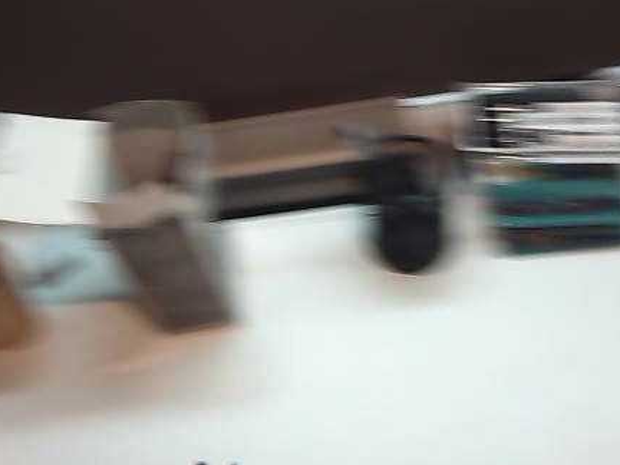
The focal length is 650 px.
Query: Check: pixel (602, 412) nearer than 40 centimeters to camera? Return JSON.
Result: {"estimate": false}
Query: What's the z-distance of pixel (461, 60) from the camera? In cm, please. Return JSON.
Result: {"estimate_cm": 71.9}
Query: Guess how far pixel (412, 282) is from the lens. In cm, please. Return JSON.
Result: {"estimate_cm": 62.1}
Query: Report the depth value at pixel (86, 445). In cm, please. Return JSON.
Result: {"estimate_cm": 55.0}
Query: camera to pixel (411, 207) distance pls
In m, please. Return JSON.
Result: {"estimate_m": 0.597}
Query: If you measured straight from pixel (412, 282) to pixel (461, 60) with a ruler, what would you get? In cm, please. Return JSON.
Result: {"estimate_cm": 26.3}
